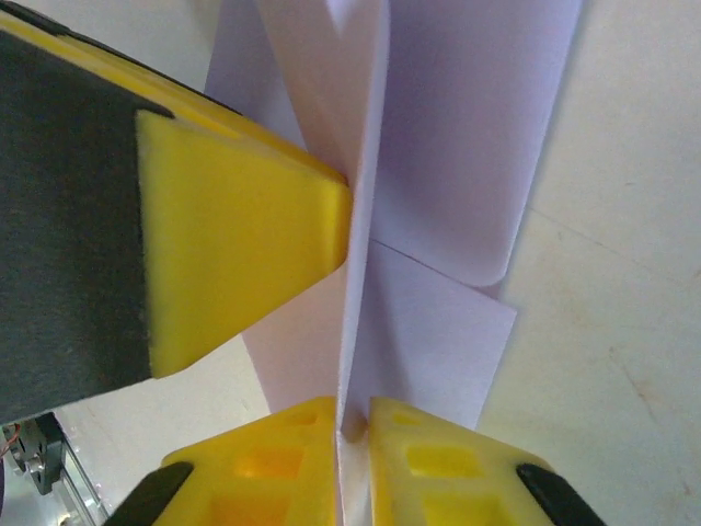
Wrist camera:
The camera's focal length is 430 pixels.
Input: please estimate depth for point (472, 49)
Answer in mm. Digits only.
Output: 82
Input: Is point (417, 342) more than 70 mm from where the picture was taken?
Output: yes
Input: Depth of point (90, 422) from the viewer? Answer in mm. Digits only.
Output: 256
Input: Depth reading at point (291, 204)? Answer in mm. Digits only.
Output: 68
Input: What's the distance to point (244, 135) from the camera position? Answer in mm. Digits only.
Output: 73
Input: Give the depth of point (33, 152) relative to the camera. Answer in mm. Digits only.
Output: 47
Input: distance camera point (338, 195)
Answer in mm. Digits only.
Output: 76
